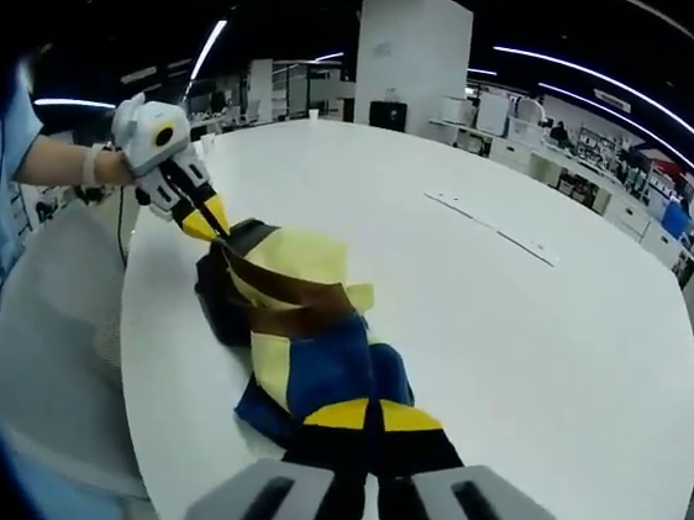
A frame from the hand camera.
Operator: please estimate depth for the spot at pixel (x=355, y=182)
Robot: approximately 54.9 centimeters
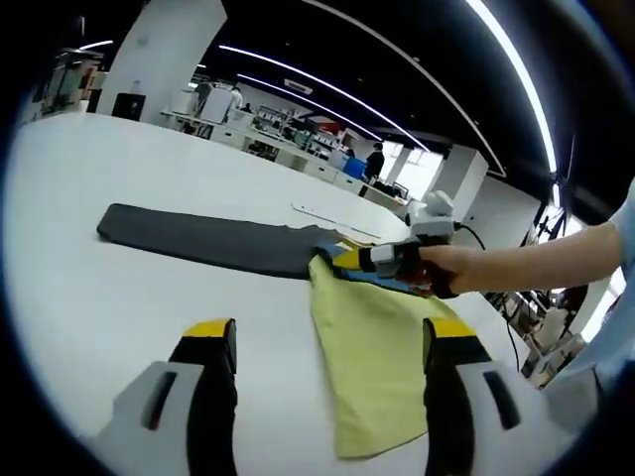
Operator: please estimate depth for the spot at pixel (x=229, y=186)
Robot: approximately 46.3 centimeters
